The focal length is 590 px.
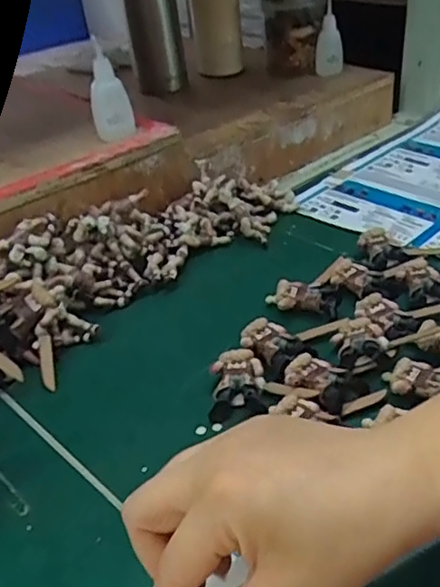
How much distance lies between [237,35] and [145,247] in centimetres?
41.2

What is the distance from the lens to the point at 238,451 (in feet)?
0.738

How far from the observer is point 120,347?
1.546ft

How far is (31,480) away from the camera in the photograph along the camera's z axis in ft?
1.201

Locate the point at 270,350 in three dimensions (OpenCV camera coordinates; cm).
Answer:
(3.7, 4.2, 41.9)

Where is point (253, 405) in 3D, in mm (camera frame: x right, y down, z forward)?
(22, 75, 386)

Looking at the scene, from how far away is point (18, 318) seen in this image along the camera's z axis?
0.447 metres

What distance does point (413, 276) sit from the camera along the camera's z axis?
1.567 feet

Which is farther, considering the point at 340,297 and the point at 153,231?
the point at 153,231

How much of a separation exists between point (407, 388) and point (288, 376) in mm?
80

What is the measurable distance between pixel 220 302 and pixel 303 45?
43.7cm

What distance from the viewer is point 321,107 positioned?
71.3 centimetres

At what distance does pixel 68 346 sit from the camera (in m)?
0.472

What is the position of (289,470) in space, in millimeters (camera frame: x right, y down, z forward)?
(26, 66, 213)

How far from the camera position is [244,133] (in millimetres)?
647

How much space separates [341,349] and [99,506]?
0.629ft

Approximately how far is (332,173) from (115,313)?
32.1 cm

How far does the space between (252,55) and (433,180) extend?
32.6 centimetres

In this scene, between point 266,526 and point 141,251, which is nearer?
point 266,526

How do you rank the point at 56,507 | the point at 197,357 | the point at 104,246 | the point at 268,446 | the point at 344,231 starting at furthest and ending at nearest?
the point at 344,231 > the point at 104,246 > the point at 197,357 > the point at 56,507 > the point at 268,446

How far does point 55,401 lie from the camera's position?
42.5 centimetres

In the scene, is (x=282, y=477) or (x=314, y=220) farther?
(x=314, y=220)

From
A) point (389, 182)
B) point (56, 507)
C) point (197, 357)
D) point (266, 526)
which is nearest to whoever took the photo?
point (266, 526)
